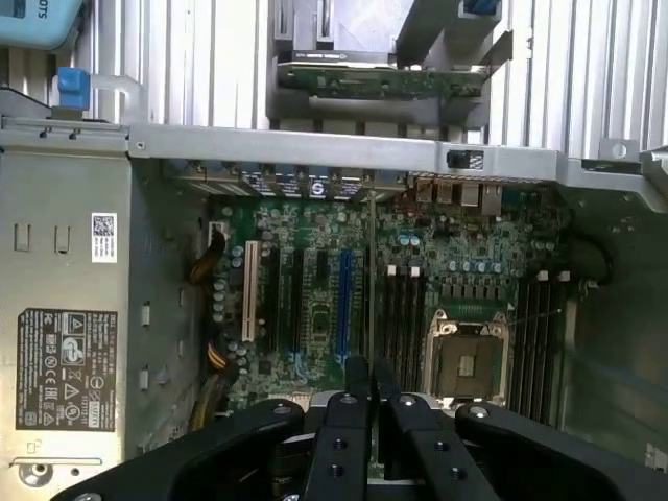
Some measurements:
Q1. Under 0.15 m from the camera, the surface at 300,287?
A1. no

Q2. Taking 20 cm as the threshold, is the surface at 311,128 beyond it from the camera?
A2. yes

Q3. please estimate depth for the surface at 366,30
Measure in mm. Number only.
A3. 370

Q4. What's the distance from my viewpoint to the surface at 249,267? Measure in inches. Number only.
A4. 13.8

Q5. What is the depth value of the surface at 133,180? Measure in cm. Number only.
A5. 21.3

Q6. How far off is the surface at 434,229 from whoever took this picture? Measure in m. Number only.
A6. 0.368

